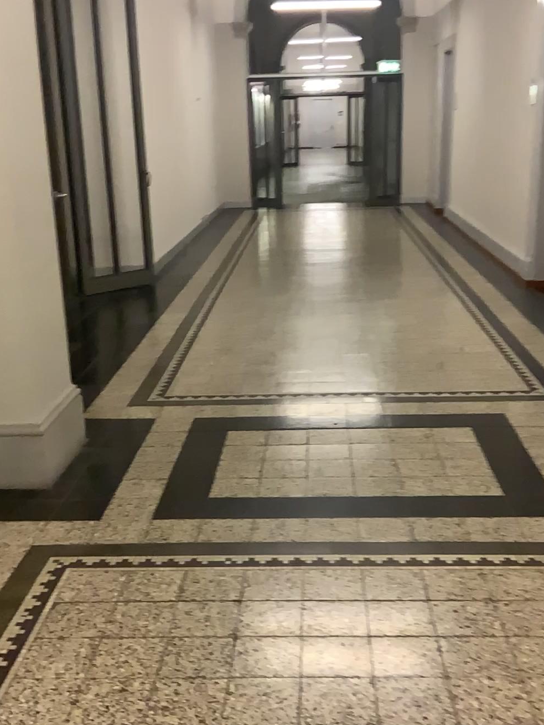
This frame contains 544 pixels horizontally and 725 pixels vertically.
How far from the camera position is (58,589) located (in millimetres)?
2945

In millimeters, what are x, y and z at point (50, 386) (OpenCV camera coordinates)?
(-1010, 108, 4063)

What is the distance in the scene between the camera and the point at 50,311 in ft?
13.2

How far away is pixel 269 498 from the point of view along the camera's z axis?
361 cm

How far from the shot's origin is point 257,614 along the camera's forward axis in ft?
9.08

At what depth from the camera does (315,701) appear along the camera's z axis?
7.64 feet

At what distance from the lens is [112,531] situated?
132 inches

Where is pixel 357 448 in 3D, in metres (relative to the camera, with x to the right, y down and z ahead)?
(0.39, 0.40, 4.10)

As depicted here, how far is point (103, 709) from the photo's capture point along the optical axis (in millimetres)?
2323

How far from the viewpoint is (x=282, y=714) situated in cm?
228

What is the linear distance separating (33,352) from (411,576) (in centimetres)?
192

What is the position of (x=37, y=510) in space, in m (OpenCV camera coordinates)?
(-0.94, 0.59, 3.57)

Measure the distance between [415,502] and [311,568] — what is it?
26.1 inches

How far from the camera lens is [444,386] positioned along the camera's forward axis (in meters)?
4.90
